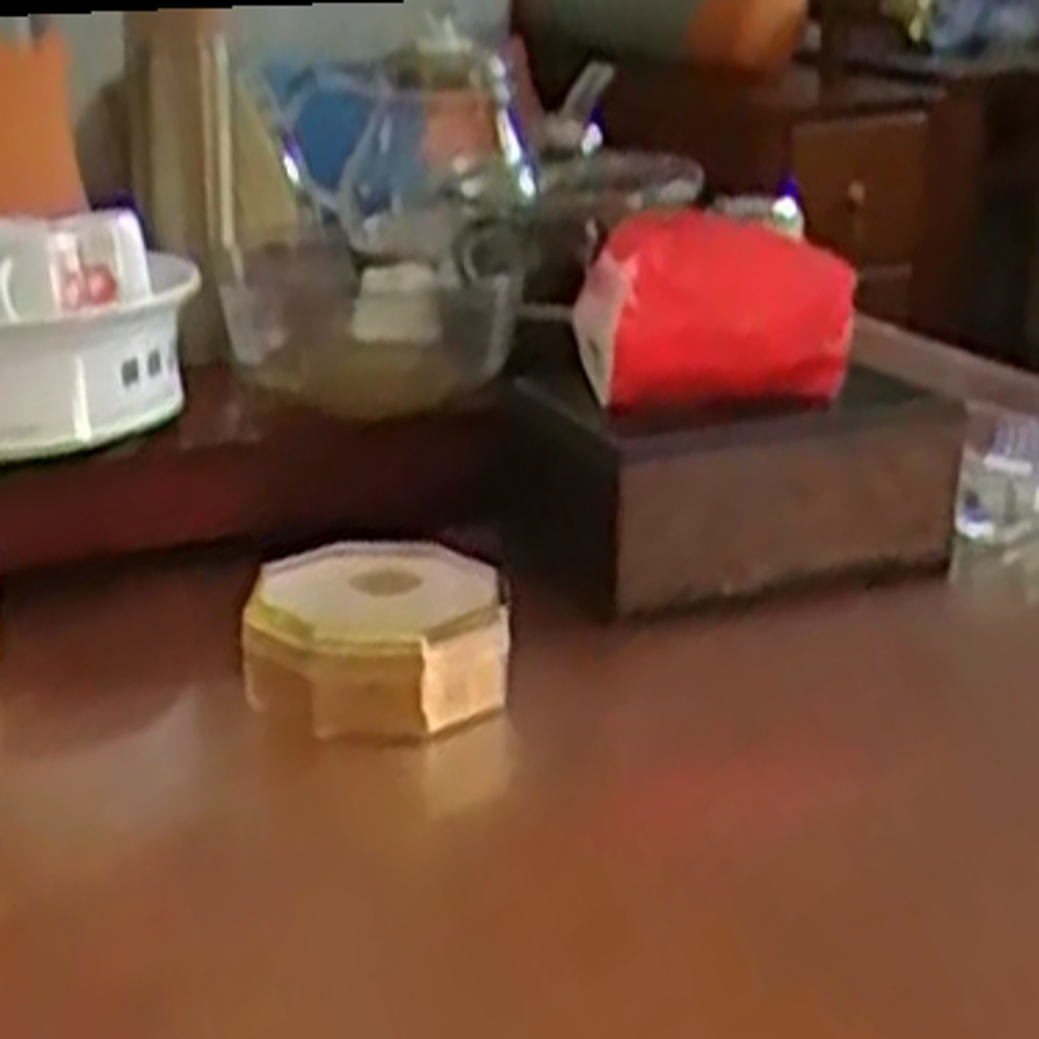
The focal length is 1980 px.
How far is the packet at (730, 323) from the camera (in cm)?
105.7
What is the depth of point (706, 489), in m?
1.013
